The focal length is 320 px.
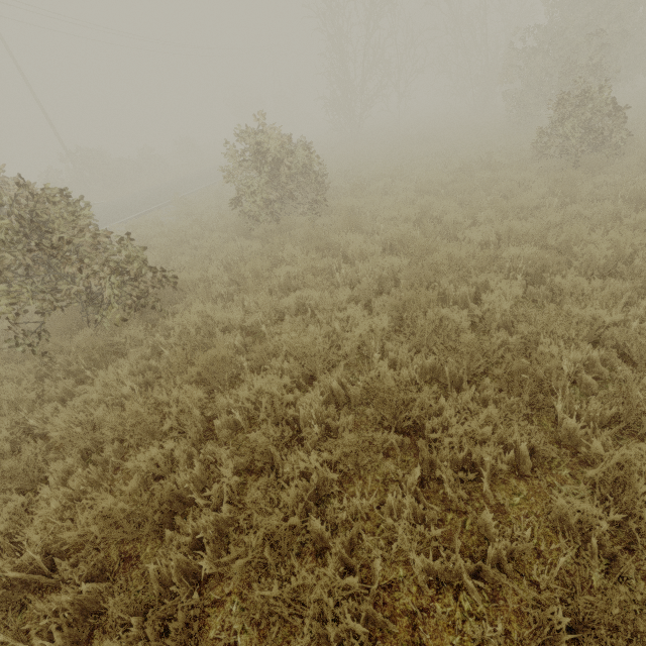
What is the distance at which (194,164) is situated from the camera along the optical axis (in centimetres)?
3153

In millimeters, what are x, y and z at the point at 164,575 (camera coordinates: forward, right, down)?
(2473, -1217, 1936)

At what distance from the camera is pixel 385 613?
88.7 inches

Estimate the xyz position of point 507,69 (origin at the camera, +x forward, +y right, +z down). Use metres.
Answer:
(15.55, 8.87, -12.23)

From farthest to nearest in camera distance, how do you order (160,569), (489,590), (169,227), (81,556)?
(169,227) → (81,556) → (160,569) → (489,590)

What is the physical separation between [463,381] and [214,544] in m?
2.90

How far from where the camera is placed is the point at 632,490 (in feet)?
7.41

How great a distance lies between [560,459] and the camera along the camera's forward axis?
9.52ft

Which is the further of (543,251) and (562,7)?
(562,7)

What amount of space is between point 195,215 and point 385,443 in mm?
11892

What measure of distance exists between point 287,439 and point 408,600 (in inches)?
62.1

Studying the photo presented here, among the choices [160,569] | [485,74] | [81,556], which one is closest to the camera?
[160,569]

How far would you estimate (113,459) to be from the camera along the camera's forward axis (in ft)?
11.7

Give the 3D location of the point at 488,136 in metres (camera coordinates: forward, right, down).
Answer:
(13.91, 7.11, -8.02)

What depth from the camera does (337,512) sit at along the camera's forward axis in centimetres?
278

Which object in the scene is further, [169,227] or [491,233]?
[169,227]

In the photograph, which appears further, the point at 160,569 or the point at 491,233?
the point at 491,233

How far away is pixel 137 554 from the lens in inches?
113

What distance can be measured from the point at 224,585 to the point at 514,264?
5.58m

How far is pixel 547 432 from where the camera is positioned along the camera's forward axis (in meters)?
3.13

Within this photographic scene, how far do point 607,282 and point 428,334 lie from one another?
8.95ft

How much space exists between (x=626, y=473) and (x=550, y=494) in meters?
0.57

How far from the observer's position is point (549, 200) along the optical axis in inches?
285
